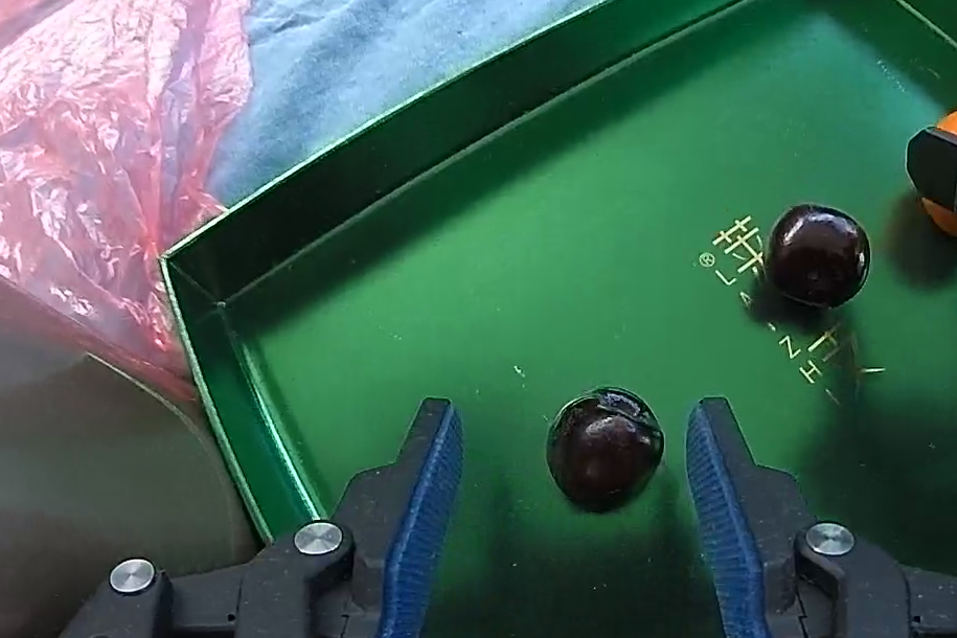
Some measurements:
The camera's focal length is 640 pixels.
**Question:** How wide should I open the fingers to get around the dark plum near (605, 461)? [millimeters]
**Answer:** 27 millimeters

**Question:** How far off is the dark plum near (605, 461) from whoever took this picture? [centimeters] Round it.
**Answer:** 14 centimeters

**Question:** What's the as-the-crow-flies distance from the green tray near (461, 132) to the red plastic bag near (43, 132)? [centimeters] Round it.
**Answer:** 20 centimeters

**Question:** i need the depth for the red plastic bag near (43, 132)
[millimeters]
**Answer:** 212 millimeters

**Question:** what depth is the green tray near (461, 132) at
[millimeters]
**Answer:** 200 millimeters

